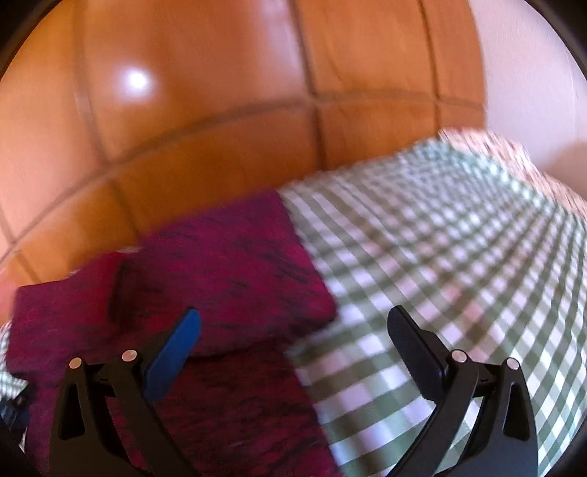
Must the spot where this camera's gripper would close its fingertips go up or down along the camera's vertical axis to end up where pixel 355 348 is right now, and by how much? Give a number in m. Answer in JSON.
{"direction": "down", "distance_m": 0.041}

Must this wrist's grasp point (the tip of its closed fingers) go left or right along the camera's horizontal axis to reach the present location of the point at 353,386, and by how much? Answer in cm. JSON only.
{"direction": "right", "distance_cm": 4.3}

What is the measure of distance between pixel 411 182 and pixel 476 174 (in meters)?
0.202

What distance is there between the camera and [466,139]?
0.470m

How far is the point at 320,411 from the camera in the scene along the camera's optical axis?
12.5 cm

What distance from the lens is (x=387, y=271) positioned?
20.5 centimetres

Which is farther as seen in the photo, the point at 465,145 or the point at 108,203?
the point at 465,145

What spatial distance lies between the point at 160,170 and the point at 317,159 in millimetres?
312

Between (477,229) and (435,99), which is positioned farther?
(435,99)

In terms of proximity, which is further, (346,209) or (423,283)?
(346,209)

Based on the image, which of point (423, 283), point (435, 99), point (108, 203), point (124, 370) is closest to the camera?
point (124, 370)

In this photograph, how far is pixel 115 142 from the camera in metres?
0.273

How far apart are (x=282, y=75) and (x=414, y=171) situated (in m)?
0.299

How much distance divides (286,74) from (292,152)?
0.160 m

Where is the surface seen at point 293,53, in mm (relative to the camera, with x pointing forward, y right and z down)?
(294, 3, -345)

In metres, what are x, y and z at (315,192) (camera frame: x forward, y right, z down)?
(0.339, 0.036, -0.085)

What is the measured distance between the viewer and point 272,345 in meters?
0.166

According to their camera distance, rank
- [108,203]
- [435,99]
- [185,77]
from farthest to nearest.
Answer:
1. [435,99]
2. [108,203]
3. [185,77]

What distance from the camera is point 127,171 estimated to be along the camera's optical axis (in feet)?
1.031

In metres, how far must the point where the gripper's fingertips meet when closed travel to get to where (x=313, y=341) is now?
0.057

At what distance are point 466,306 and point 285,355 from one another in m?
0.167

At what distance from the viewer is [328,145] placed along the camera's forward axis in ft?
1.442

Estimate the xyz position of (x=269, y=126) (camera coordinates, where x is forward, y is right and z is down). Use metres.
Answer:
(0.373, -0.042, -0.222)

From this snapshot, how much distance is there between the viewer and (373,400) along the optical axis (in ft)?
0.407

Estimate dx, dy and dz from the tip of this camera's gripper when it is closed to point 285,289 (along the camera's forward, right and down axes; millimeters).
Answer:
(59, -7, -1)

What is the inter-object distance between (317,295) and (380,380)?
86 mm

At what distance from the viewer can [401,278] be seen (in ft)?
0.641
